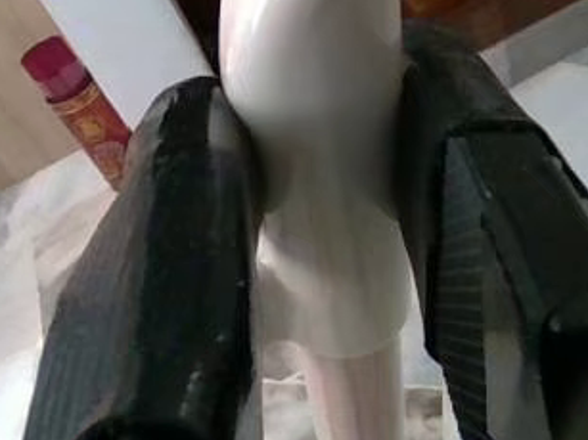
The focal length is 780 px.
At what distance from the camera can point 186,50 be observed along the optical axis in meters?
1.056

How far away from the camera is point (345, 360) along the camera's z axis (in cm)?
12.4

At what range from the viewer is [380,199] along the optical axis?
0.097 meters

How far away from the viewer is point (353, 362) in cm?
12.5

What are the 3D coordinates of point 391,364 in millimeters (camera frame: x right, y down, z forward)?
(16, 23, 129)

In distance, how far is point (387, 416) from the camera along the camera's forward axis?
14.1 cm

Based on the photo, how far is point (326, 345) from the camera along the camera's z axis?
12.1 cm

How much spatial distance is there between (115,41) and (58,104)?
356mm

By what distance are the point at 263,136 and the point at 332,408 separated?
67 millimetres

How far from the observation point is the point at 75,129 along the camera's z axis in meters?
1.370

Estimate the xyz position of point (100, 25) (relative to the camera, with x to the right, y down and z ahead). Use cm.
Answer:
(-25.7, -25.8, 99.6)

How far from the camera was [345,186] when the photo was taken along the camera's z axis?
0.093m

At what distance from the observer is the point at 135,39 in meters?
1.022

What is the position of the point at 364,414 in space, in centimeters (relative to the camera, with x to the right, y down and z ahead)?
(1.2, 3.3, 13.8)
